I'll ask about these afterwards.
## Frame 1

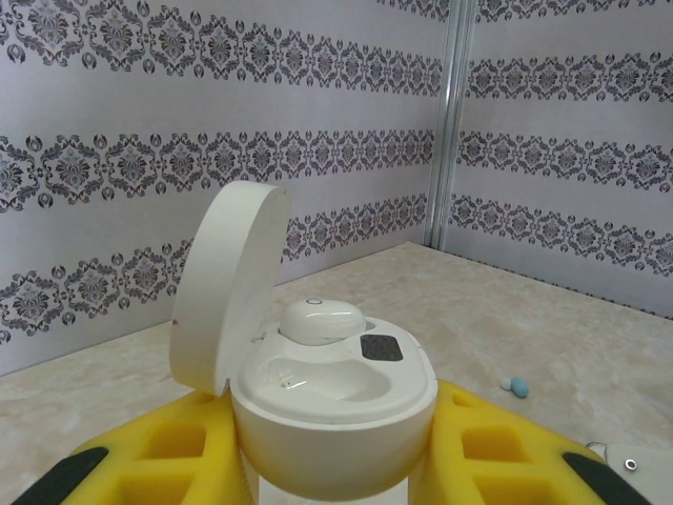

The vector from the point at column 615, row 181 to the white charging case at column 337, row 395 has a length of 31.3 inches.
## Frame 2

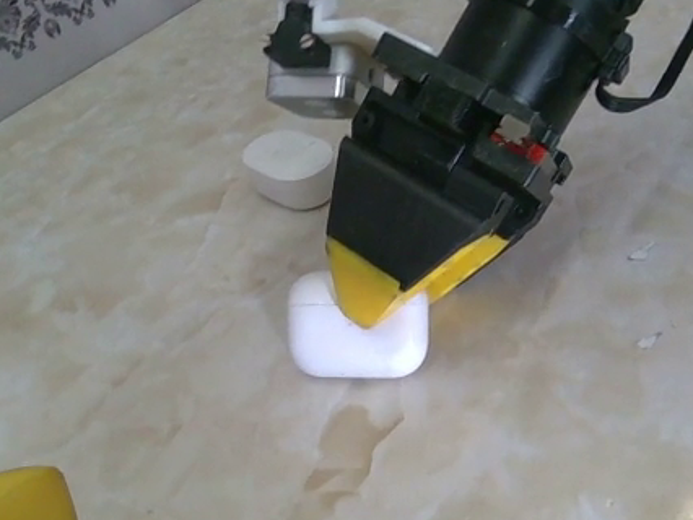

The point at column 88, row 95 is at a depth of 21.0 inches.
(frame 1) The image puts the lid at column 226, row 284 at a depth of 2.4 inches.
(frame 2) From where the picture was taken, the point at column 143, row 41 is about 23.3 inches away.
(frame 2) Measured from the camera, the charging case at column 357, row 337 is 10.0 inches away.
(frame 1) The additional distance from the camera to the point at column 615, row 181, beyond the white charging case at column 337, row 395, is 24.2 inches.
